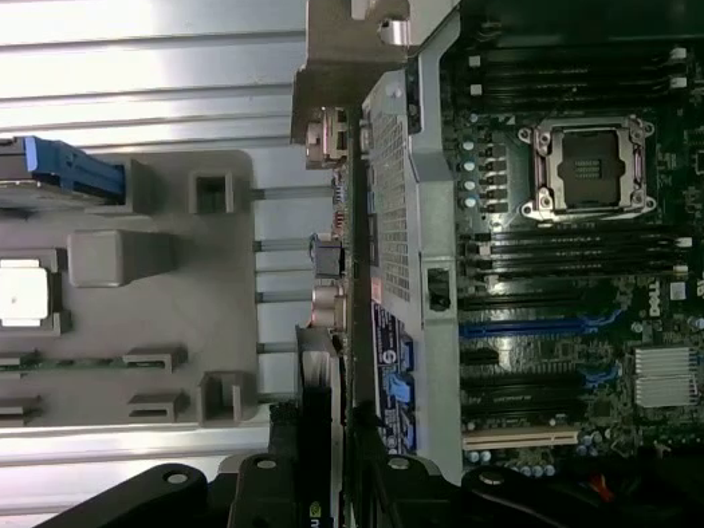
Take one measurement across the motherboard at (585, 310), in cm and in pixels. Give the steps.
True span: about 30.5 cm
Opposite edges: (585, 47), (585, 457)
Span in pixels = 457 - 47 = 410 px
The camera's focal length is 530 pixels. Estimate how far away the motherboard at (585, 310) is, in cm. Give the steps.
Depth = focal length * true span / span in pixels = 530 * 30.5 / 410 = 39.4 cm
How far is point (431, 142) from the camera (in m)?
0.25
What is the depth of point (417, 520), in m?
0.09
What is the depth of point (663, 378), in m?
0.39
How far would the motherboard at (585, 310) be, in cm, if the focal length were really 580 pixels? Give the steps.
Depth = focal length * true span / span in pixels = 580 * 30.5 / 410 = 43.1 cm
